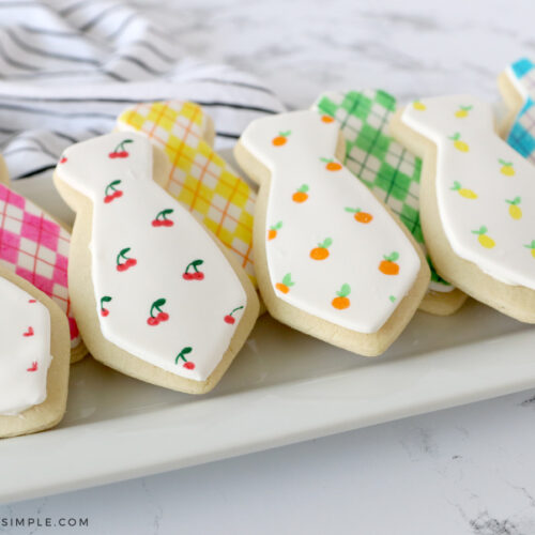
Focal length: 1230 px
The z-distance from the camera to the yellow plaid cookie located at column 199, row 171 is 46.8 centimeters.
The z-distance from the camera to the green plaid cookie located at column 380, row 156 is 48.1 centimeters.
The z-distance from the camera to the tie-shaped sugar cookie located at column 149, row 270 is 41.5 centimeters.
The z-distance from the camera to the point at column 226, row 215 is 45.7 centimeters.
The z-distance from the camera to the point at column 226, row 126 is 55.9 centimeters.
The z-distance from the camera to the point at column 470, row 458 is 41.5 centimeters.
